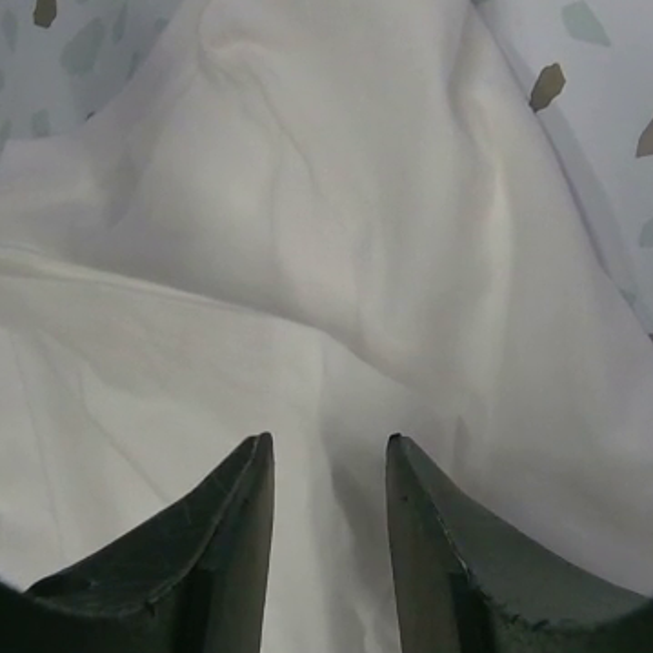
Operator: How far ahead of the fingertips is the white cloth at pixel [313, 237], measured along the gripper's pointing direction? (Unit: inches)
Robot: 2.6 inches
